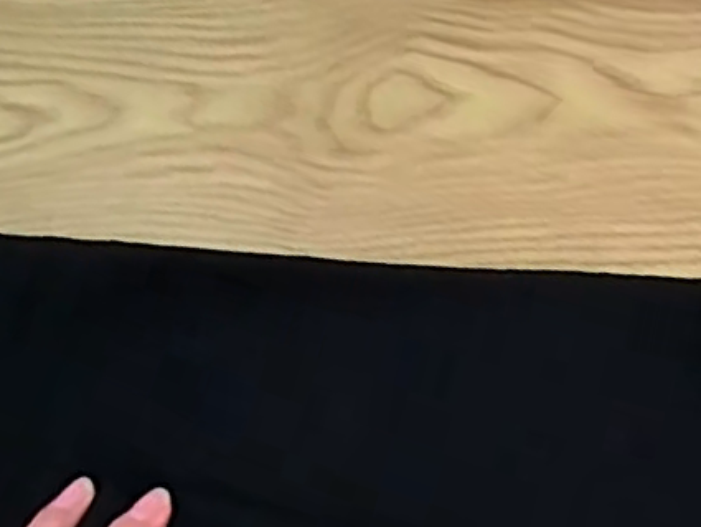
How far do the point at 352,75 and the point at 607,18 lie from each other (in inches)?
5.19

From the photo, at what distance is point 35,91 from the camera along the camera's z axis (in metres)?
0.453

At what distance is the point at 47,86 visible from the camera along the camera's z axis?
0.456 metres

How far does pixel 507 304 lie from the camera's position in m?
0.373

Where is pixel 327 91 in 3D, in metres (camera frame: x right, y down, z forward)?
(-0.012, -0.083, 0.442)

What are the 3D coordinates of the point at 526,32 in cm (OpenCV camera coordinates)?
(8.7, -11.5, 45.4)

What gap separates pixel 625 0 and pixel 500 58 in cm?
7.7

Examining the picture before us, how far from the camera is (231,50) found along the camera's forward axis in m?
0.460

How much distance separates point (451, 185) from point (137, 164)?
0.472 ft

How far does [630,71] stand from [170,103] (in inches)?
8.76

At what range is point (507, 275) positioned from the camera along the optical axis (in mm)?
374

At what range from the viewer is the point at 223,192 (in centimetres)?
41.1

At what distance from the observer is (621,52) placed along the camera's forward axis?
449 millimetres

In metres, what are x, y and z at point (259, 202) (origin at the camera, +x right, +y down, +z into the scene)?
(-0.041, -0.028, 0.409)

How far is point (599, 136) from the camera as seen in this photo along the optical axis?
0.425 metres

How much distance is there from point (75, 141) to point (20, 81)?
0.056 m

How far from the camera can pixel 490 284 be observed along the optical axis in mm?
373
